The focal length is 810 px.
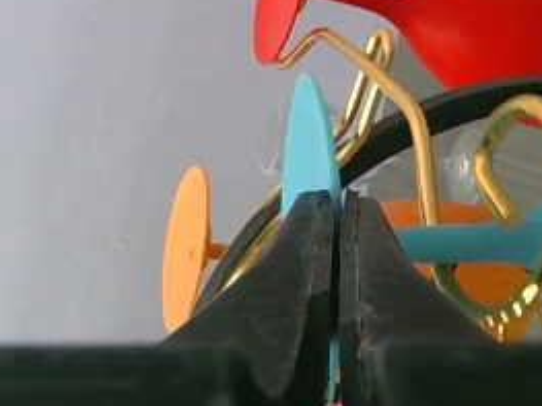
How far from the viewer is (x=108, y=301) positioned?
0.933 m

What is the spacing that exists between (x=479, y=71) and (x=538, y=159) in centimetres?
27.1

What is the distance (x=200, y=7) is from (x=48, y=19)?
0.158 metres

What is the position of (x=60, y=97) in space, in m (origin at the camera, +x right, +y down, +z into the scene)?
(-0.219, -0.112, 0.866)

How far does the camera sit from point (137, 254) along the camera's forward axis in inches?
36.54

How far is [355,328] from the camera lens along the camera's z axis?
8.5 cm

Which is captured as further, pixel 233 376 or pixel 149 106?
pixel 149 106

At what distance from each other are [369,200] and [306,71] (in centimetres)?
80.2

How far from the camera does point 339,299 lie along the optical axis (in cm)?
9.8

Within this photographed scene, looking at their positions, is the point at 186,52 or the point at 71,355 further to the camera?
the point at 186,52

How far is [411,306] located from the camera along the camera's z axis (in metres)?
0.092

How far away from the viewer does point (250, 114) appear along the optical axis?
0.919 metres

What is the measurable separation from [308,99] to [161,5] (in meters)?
0.736

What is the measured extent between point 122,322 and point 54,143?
216mm

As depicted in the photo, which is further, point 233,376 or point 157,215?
point 157,215

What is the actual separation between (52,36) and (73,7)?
0.037m

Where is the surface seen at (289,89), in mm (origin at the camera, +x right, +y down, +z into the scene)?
(22, -130, 924)

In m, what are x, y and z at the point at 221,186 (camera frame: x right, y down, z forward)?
(-0.054, -0.020, 0.932)

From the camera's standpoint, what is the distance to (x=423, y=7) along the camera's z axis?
1.140ft

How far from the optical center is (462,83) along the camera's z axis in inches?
13.68

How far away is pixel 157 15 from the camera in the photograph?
2.846 feet
